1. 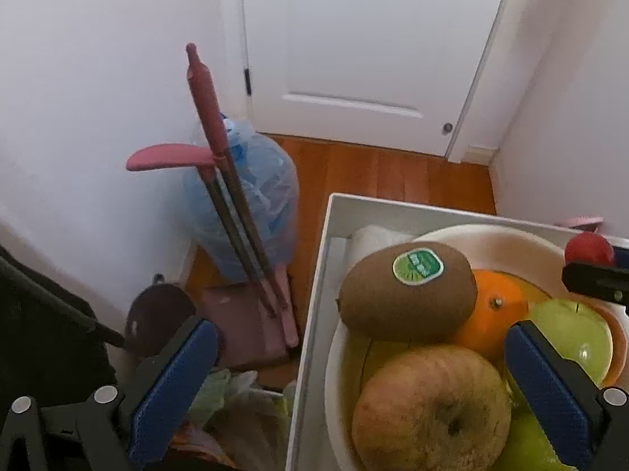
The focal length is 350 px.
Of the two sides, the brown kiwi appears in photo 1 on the right.
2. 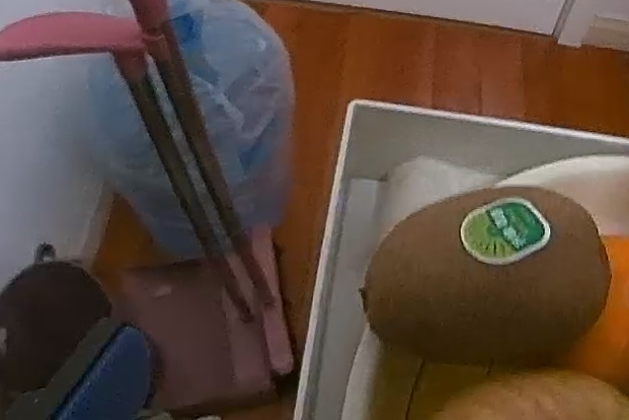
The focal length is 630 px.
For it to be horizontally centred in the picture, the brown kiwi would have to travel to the left.
